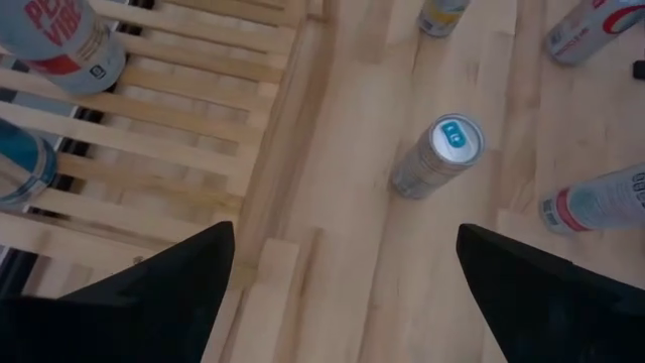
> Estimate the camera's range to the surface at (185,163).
23.7 cm
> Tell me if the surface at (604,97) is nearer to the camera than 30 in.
yes
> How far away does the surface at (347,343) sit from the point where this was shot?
36.6 cm
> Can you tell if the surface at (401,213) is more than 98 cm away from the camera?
no
